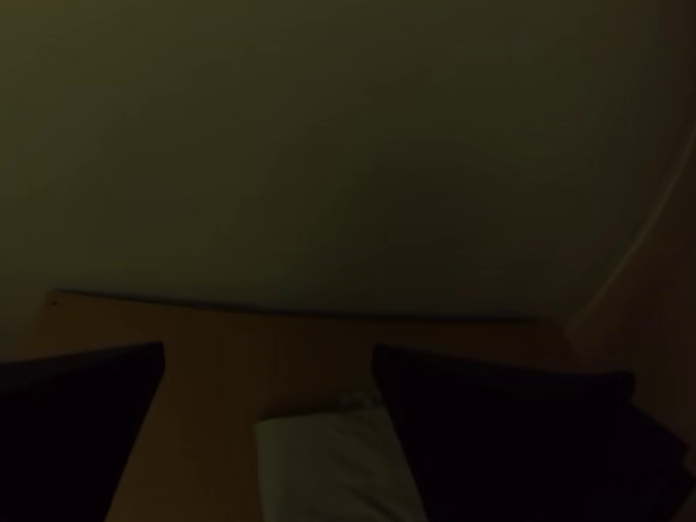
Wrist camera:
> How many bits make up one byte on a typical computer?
Eight bits
> Check: the point at 480,161 nearer than 8.4 inches to camera?
no
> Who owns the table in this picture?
I can't tell who owns it from a photo.
> What's the camera's distance to the point at 439,26 in inches? Tell me briefly.
14.6 inches from the camera.
> Which is closer: the spot seen at 325,473, the point at 433,310? Tell me briefly.
The spot seen at 325,473, I think.
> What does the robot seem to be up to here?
Possibly reaching for a piece of cloth
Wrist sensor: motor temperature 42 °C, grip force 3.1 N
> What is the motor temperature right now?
42 °C
> In terms of depth, which comes first from the camera: the point at 465,264 or the point at 25,283? Tell me briefly.
The point at 25,283 is closer to the camera.
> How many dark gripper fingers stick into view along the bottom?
Two
